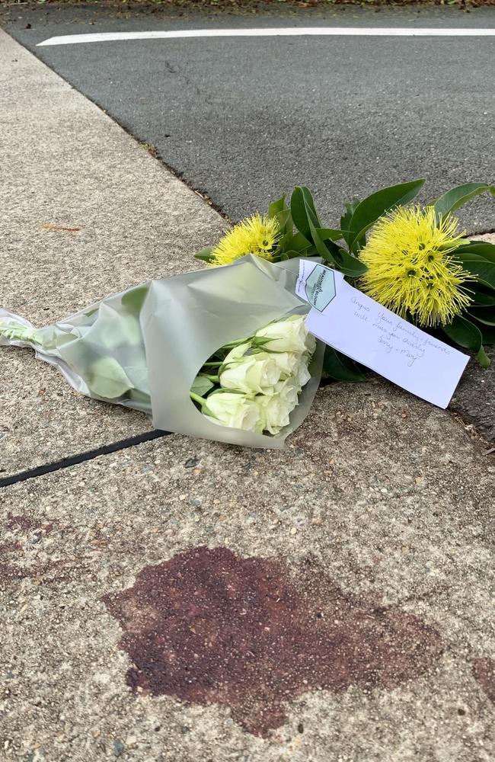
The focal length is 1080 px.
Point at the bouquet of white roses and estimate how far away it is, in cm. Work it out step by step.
Location: (257, 377)
Endpoints: (209, 418), (309, 334)
Apparent size = √((309 − 209)² + (418 − 334)²) = 131 px
Physical size ≈ 11.3 cm
Distance from the camera = focal length × physical size ÷ apparent size = 1080 × 11.3 ÷ 131 = 93.2 cm
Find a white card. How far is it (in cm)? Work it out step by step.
Location: (378, 335)
Endpoints: (298, 280), (455, 389)
Apparent size = √((455 − 298)² + (389 − 280)²) = 191 px
Physical size ≈ 17.5 cm
Distance from the camera = focal length × physical size ÷ apparent size = 1080 × 17.5 ÷ 191 = 99.0 cm
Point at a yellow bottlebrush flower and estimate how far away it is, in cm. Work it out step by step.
Location: (416, 266)
Endpoints: (391, 212), (442, 324)
Apparent size = √((442 − 391)² + (324 − 212)²) = 123 px
Physical size ≈ 11.0 cm
Distance from the camera = focal length × physical size ÷ apparent size = 1080 × 11.0 ÷ 123 = 96.6 cm
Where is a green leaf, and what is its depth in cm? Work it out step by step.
Location: (378, 209)
Endpoints: (344, 237), (423, 180)
Apparent size = √((423 − 344)² + (237 − 180)²) = 97 px
Physical size ≈ 9.3 cm
Distance from the camera = focal length × physical size ÷ apparent size = 1080 × 9.3 ÷ 97 = 103.5 cm
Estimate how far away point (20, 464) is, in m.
0.952
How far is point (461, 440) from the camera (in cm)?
97.1
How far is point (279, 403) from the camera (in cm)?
93.6
